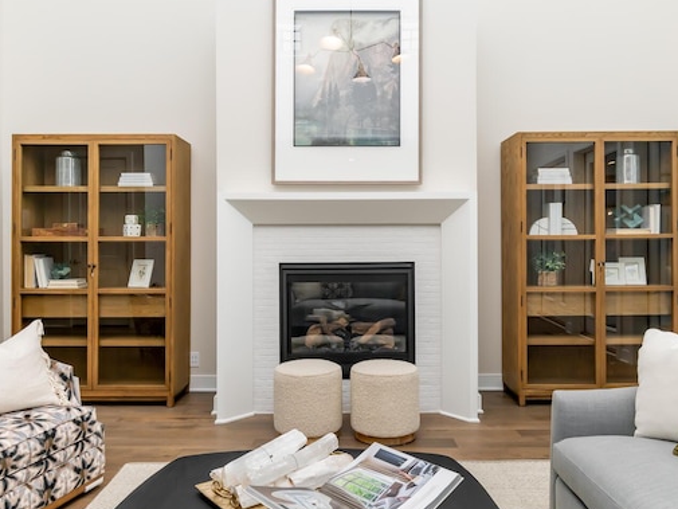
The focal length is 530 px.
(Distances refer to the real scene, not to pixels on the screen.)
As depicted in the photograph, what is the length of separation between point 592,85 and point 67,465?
4146mm

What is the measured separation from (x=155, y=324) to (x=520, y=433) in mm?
2547

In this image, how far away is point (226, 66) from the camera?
3501 millimetres

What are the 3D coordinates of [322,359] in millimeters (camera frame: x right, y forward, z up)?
(-103, 3531, -696)

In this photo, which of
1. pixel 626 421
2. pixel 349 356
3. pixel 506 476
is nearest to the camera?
pixel 626 421

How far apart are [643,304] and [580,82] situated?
5.70ft

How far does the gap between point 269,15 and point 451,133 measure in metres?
1.41

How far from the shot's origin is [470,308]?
3384 mm

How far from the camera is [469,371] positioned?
3.38m

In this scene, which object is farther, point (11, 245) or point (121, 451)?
point (11, 245)

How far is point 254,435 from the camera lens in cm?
319

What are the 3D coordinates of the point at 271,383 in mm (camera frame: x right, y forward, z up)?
(-451, 3627, -876)

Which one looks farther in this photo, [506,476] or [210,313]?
[210,313]

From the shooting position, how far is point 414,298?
3593 mm

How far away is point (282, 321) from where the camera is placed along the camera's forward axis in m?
3.60

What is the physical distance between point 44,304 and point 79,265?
358 millimetres

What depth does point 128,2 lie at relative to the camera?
4116 mm

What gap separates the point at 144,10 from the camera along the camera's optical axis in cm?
411

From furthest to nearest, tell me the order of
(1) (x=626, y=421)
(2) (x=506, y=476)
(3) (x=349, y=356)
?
(3) (x=349, y=356) > (2) (x=506, y=476) > (1) (x=626, y=421)

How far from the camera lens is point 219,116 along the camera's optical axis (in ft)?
11.5

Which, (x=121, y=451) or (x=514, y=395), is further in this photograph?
(x=514, y=395)

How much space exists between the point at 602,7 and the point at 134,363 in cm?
436

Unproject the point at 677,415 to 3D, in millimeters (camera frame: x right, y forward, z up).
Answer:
(1175, 1769, -559)
